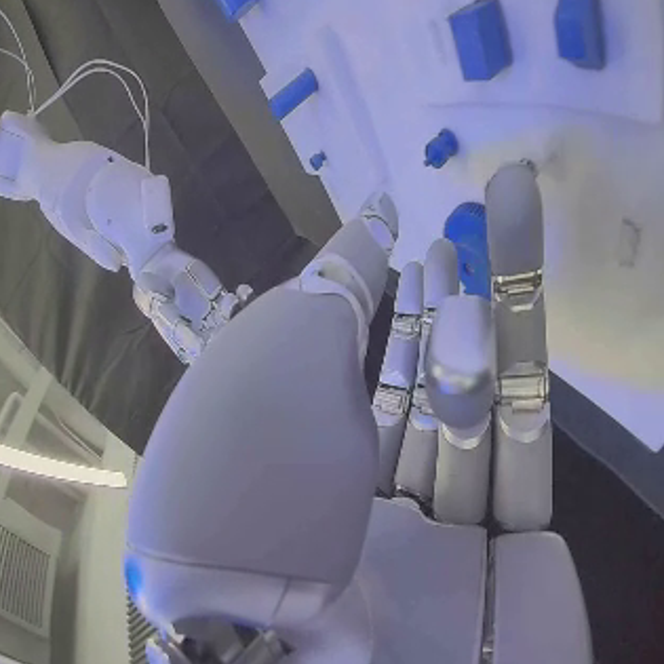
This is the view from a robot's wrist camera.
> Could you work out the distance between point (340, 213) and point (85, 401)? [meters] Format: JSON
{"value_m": 1.420}
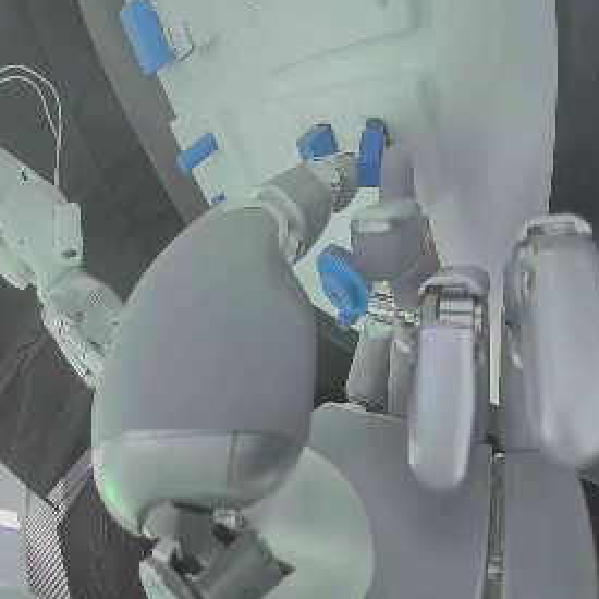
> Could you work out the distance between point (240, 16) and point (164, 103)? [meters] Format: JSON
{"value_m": 0.272}
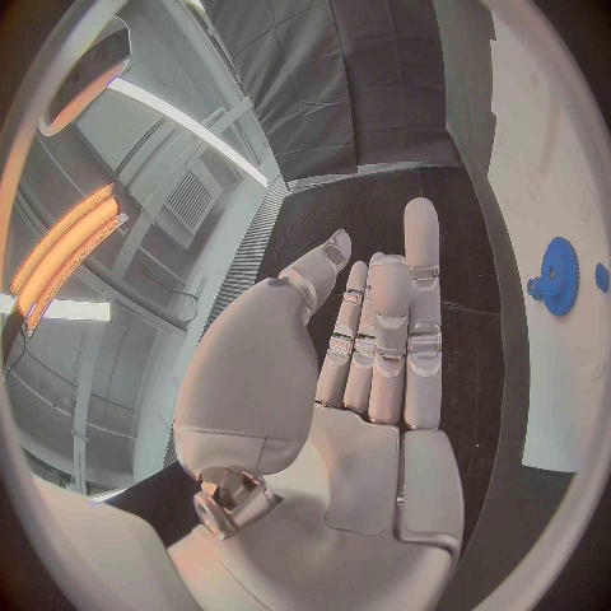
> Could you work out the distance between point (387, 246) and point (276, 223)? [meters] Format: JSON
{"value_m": 0.820}
